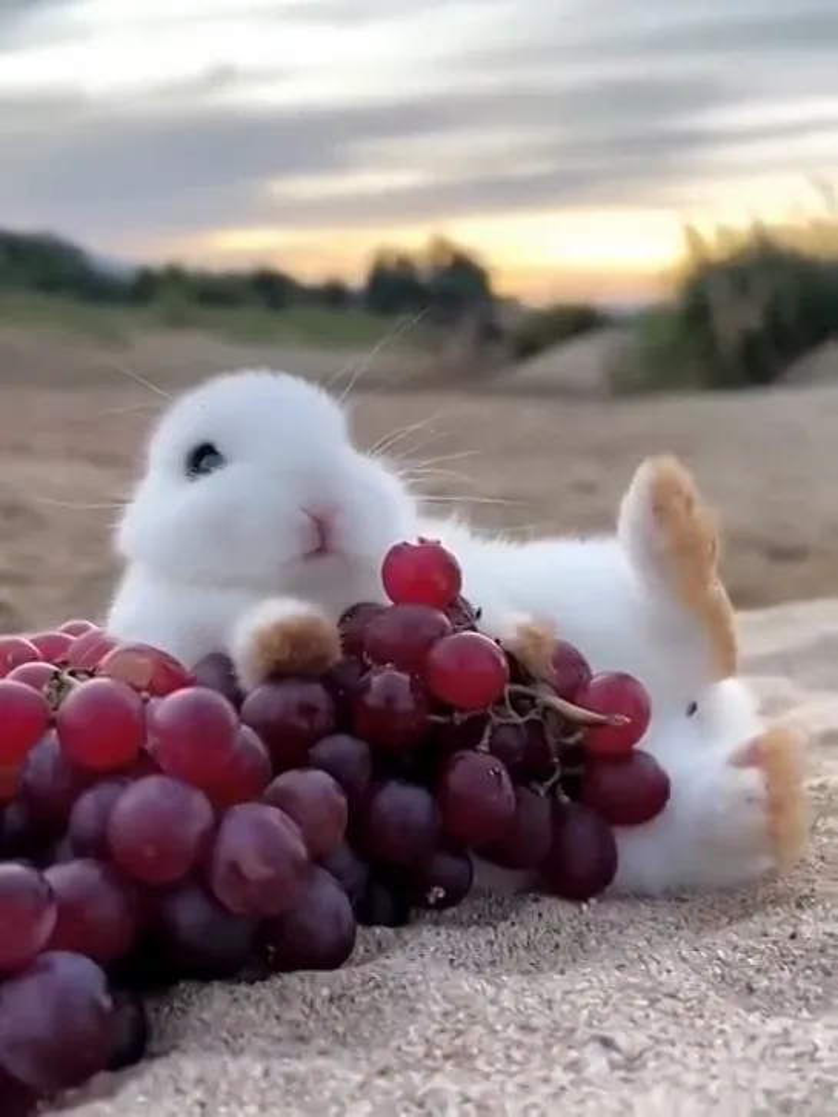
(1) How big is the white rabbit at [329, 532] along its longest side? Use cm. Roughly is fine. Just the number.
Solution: 16
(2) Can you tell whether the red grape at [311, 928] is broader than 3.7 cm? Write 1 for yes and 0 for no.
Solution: 0
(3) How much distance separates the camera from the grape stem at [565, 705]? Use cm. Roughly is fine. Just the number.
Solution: 57
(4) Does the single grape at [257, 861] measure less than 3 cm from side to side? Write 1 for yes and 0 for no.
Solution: 1
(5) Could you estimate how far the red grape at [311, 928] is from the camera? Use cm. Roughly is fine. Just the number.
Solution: 51
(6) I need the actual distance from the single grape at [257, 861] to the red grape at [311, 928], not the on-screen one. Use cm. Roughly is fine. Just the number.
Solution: 2
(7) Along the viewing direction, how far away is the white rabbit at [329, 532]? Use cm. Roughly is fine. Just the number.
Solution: 59
